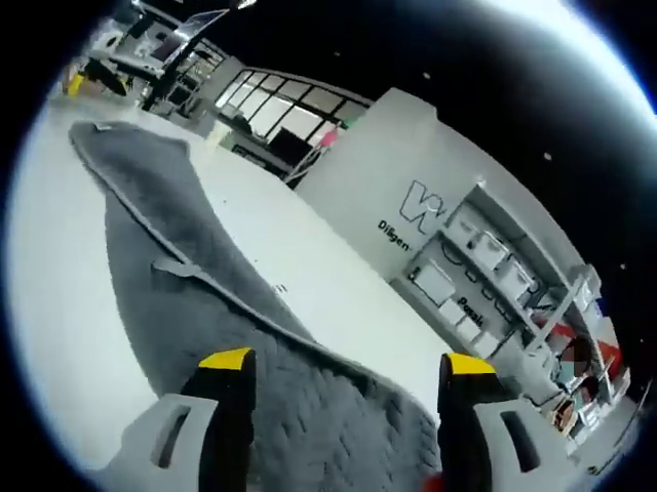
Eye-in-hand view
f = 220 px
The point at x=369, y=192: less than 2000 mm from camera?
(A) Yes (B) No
(B) No
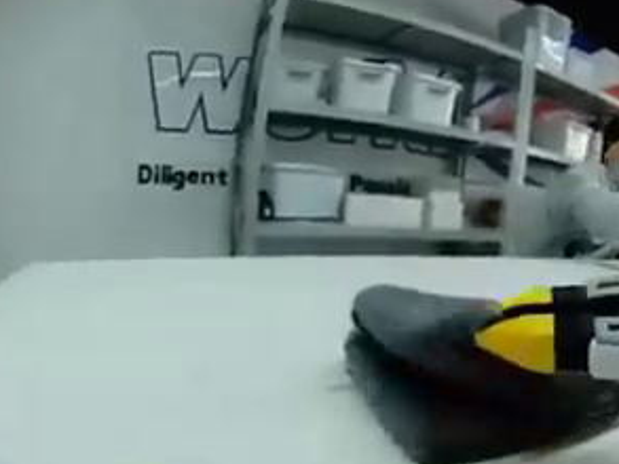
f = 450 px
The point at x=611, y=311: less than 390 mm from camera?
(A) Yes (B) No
(A) Yes
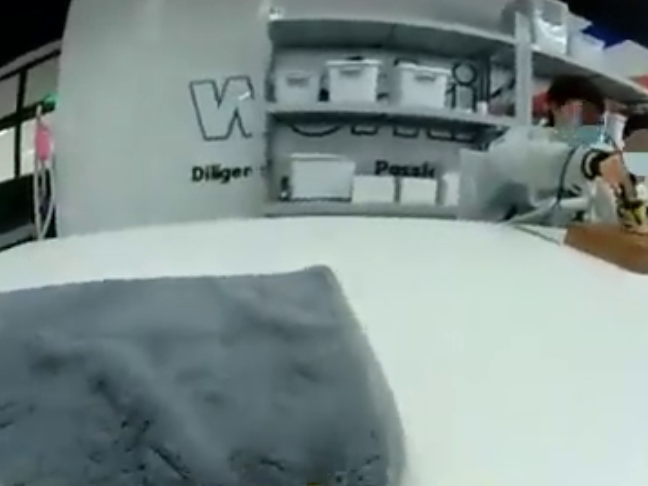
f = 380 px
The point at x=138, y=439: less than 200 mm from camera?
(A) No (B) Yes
(B) Yes
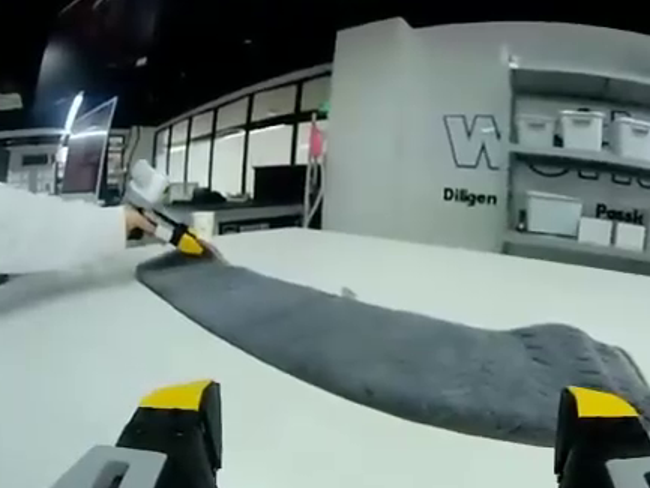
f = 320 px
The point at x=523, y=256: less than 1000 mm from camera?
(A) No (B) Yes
(A) No
